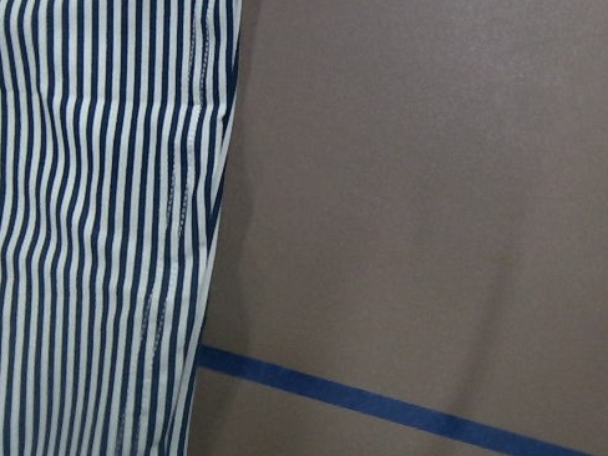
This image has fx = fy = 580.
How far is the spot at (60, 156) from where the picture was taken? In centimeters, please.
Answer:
25.4cm
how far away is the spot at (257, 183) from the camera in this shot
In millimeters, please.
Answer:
259mm
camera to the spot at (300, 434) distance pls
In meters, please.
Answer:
0.255m
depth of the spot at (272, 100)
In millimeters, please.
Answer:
261mm
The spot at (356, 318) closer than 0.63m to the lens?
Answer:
yes
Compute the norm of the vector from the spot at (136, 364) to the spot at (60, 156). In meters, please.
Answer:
0.096m
